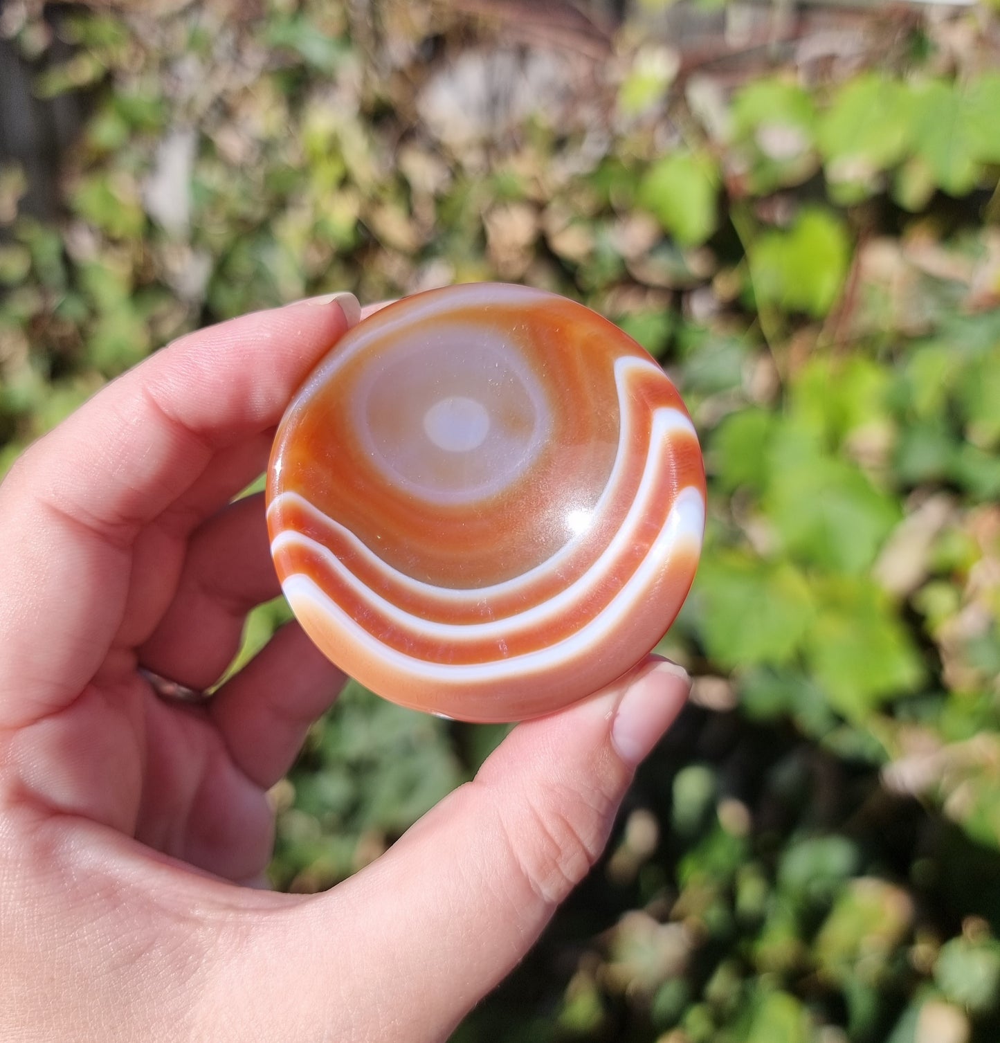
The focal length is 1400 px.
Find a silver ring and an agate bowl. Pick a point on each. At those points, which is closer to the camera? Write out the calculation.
Silver ring: at (173, 688), depth ≈ 23.7 cm
Agate bowl: at (486, 503), depth ≈ 18.7 cm
Depths: 18.7 < 23.7
Closer: agate bowl
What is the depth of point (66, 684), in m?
0.197
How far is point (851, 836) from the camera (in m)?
0.249
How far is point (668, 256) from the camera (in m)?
0.273
